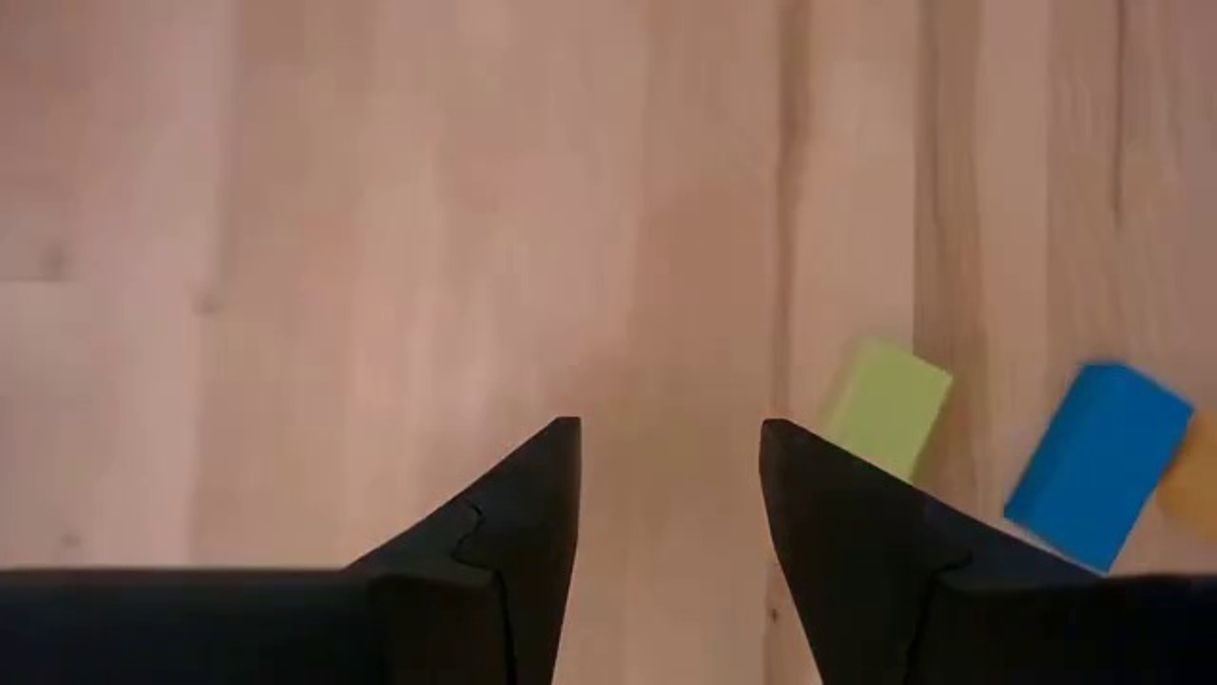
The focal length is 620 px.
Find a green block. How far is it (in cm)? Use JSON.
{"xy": [885, 404], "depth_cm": 18.8}
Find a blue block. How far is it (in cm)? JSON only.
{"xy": [1098, 463], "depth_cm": 18.9}
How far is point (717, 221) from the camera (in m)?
0.20
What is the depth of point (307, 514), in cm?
19.5
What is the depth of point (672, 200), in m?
0.20
